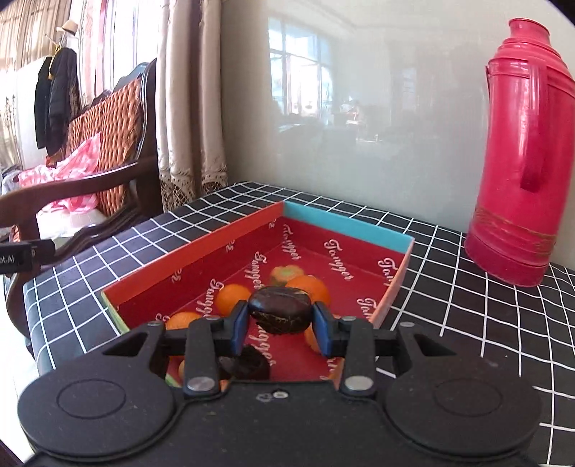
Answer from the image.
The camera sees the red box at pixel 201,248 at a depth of 23.7 centimeters.
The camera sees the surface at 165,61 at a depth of 47.2 centimeters.
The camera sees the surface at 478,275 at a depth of 26.3 centimeters.
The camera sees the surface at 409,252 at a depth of 21.6 centimeters.
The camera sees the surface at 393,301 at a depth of 23.8 centimeters.
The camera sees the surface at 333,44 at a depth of 39.7 centimeters.
